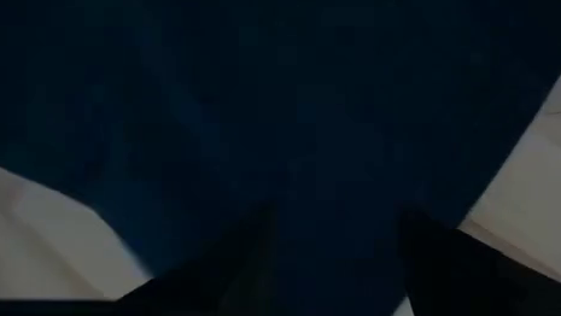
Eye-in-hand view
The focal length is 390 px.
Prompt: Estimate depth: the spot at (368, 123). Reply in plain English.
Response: It's roughly 170 mm from the lens.

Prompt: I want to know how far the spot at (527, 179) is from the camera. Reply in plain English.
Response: Close to 156 mm.

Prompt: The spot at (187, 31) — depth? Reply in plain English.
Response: Depth: 188 mm.

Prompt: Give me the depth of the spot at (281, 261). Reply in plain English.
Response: I'd say 178 mm.

